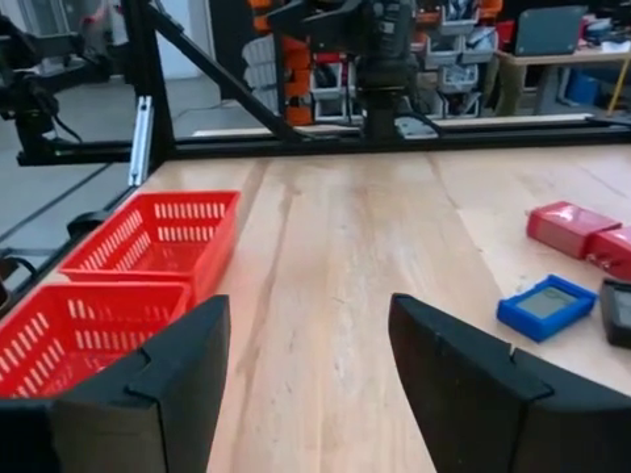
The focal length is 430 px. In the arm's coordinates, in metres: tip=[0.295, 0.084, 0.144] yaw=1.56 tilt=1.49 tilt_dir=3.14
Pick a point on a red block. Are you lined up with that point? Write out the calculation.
Red block: at (564, 224)
Spot straight below the gripper: below the picture
Error right in the picture: about 0.240 m
Error up in the picture: about 0.255 m
Picture right, in the arm's axes = (cos(yaw), sin(yaw)) = (cos(1.56), sin(1.56)) = (0.011, 1.000)
Picture up, in the arm's axes = (-sin(yaw), cos(yaw)) = (-1.000, 0.011)
Move = error right * picture right + error up * picture up = 0.240 * (0.011, 1.000) + 0.255 * (-1.000, 0.011) = (-0.252, 0.243) m
Target = tip + move = (0.295, 0.084) + (-0.252, 0.243) = (0.043, 0.327) m
Length of the move = sqrt((-0.252)^2 + 0.243^2) = 0.350 m
Lined up (within 0.02 m)? 0.350 >= 0.02, so no
